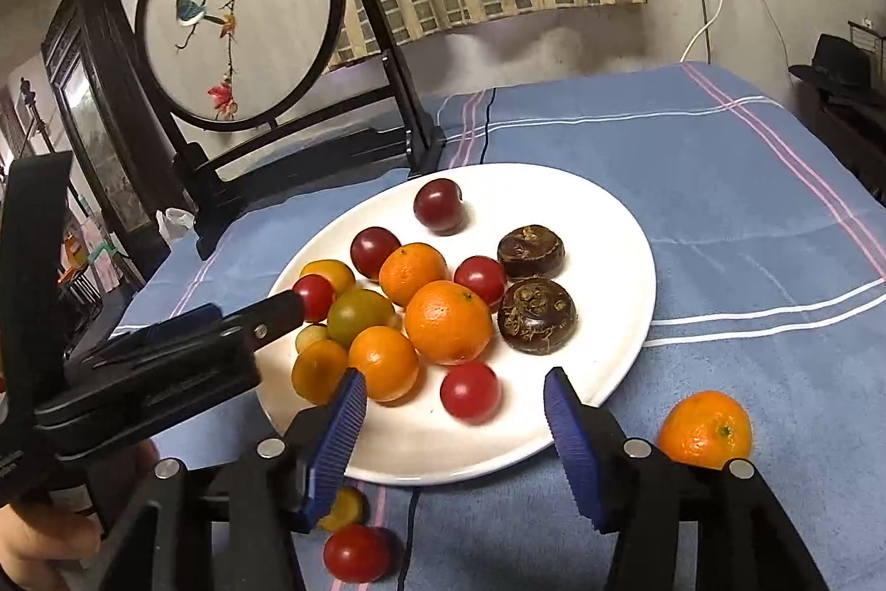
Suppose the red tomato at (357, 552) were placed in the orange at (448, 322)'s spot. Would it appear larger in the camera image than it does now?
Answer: no
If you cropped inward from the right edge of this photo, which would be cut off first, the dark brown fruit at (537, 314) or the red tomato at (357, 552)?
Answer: the dark brown fruit
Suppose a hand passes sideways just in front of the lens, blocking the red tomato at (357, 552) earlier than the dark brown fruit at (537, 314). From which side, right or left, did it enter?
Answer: left
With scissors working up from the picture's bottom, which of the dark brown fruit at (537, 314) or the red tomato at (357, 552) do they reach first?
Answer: the red tomato
